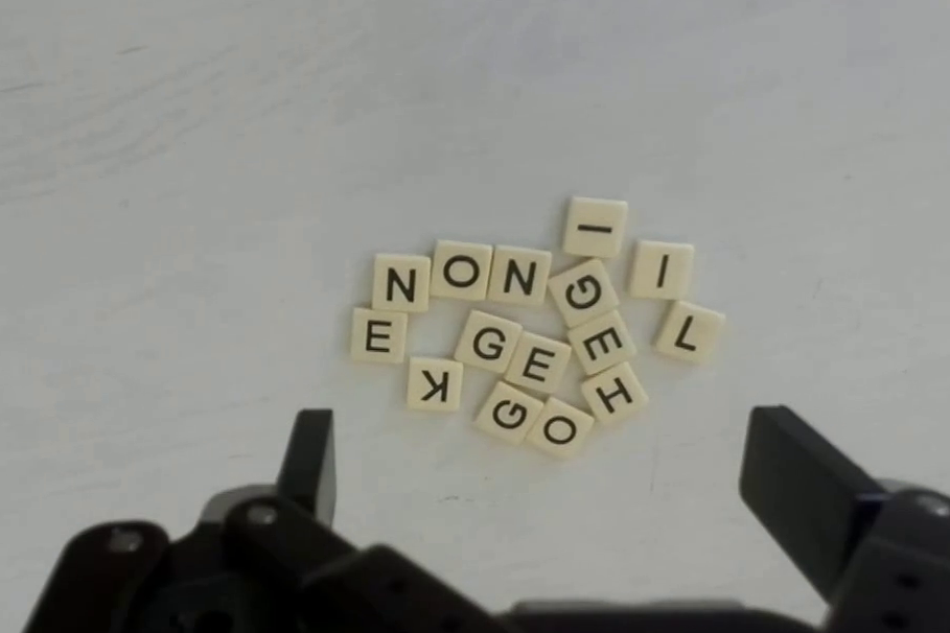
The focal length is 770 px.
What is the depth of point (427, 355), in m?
0.267
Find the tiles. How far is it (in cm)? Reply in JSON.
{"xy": [489, 341], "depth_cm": 26.2}
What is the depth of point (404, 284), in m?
0.255
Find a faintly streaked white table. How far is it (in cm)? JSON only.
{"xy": [92, 218], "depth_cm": 25.3}
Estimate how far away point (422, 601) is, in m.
0.089
